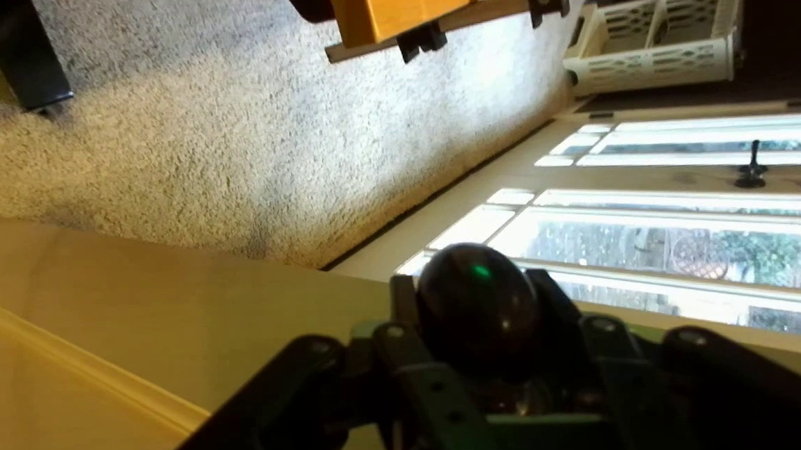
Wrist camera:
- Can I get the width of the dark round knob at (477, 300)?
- 33 mm
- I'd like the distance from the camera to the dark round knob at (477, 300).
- 139 mm
